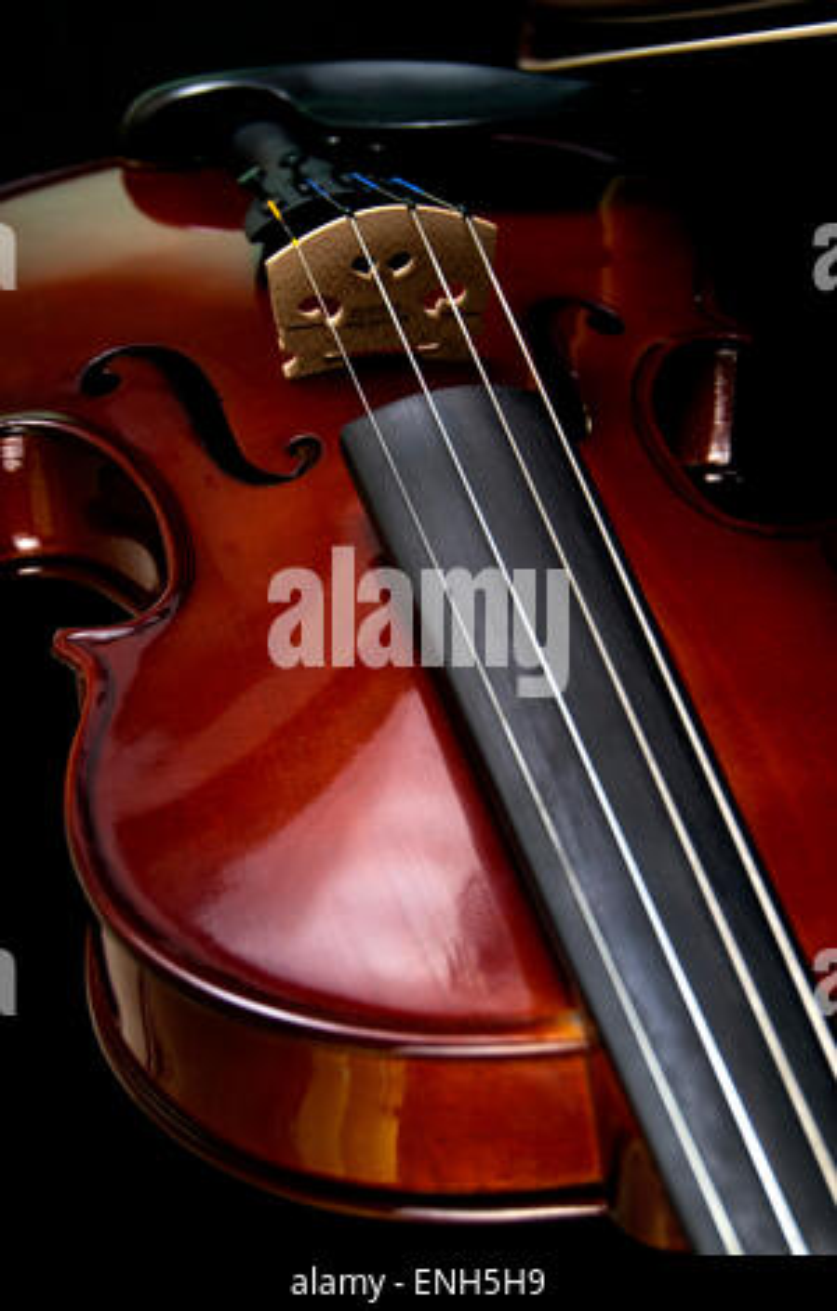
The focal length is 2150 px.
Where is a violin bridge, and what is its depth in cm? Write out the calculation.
Position in the image: (358, 299)
Edge pixels: (274, 313), (492, 258)
Size in the image = sqrt((492 - 274)**2 + (313 - 258)**2) = 225 px
True size ~ 3.9 cm
Depth = focal length * true size / size in the image = 2150 * 3.9 / 225 = 37.3 cm
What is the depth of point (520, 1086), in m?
0.27
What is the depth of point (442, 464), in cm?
32.5
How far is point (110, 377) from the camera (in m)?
0.39
